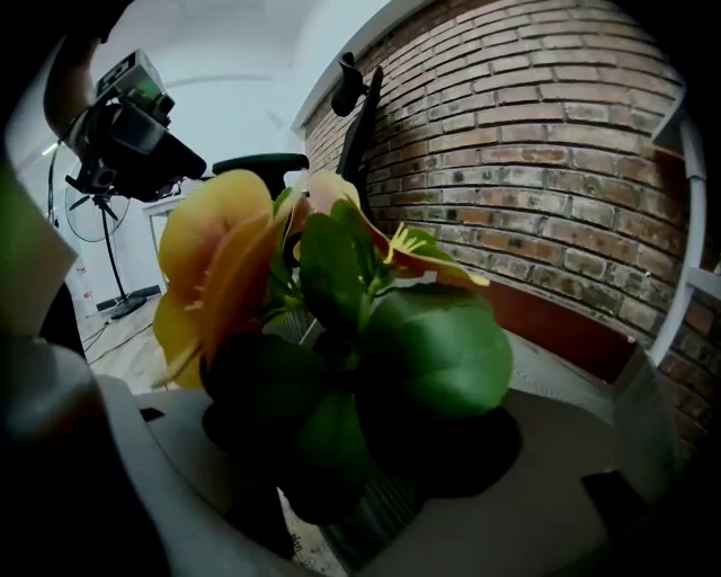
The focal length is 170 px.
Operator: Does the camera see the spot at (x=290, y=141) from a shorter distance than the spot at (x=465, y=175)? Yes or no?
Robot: no
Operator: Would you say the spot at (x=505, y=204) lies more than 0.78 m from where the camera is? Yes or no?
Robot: no
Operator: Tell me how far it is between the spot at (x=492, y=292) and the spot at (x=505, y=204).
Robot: 0.323 m
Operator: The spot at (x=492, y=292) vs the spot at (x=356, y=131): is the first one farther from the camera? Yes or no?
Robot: no
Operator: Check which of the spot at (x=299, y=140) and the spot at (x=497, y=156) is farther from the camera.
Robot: the spot at (x=299, y=140)
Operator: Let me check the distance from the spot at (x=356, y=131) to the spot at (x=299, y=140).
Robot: 1.489 m
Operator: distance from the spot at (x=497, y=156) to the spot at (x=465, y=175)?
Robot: 0.107 m
